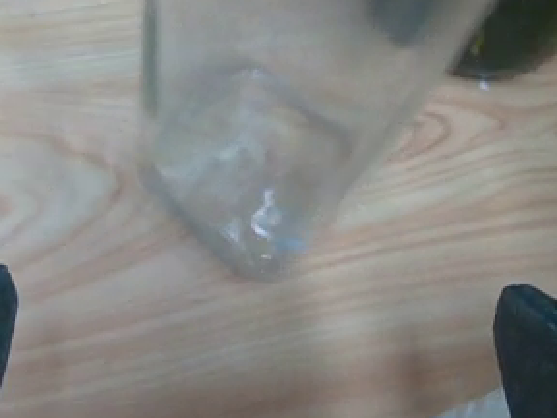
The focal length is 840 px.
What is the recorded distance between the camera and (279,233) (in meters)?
0.229

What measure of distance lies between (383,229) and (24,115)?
10.6 cm

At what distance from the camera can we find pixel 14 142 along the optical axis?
0.228 m

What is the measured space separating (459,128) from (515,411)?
13.0cm

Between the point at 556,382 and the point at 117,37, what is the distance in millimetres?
171

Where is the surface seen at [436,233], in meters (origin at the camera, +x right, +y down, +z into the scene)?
(0.045, 0.007, 0.241)

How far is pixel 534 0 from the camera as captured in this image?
0.733ft

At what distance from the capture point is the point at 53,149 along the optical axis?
230 mm

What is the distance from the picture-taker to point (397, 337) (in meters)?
0.227

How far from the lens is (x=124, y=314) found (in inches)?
8.51

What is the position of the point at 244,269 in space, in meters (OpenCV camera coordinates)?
(-0.009, 0.016, 0.227)

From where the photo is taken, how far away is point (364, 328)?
0.227 m

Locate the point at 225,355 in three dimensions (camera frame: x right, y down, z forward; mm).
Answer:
(-14, 38, 217)

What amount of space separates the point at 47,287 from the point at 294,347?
0.218 feet

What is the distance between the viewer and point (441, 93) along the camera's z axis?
25.9 cm

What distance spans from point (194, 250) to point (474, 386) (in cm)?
8.4

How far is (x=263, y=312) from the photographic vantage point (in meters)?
0.223

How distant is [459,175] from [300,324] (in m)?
0.068
